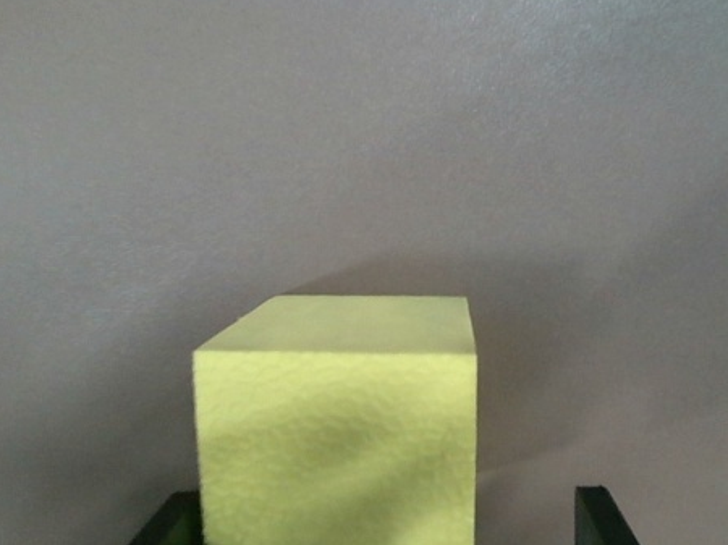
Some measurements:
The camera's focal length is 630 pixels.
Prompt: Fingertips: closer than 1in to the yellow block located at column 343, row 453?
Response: No.

